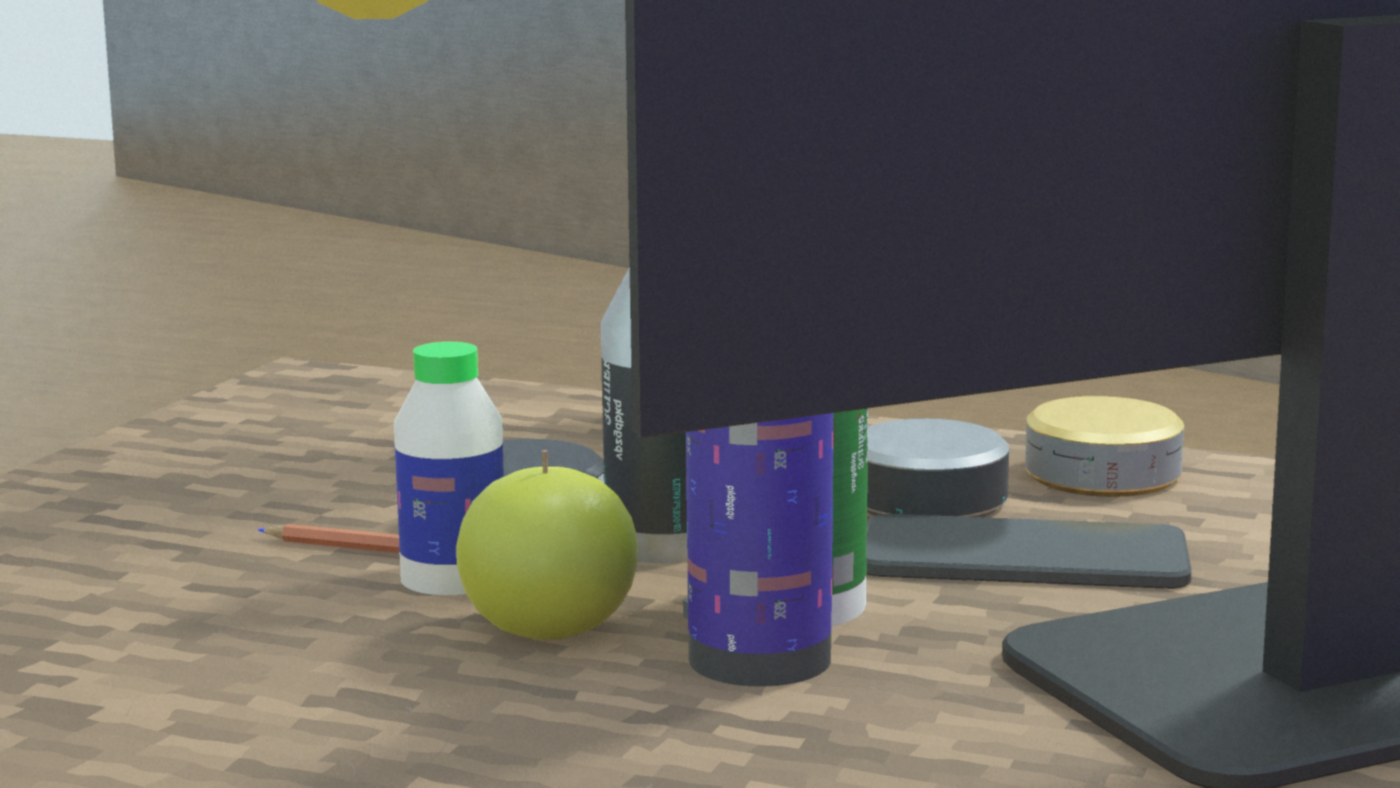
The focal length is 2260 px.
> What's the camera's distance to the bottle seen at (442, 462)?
105.7 cm
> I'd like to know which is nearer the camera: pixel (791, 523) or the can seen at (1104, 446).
Pixel (791, 523)
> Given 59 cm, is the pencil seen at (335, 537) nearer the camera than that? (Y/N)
N
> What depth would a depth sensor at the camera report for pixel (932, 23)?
81.3 cm
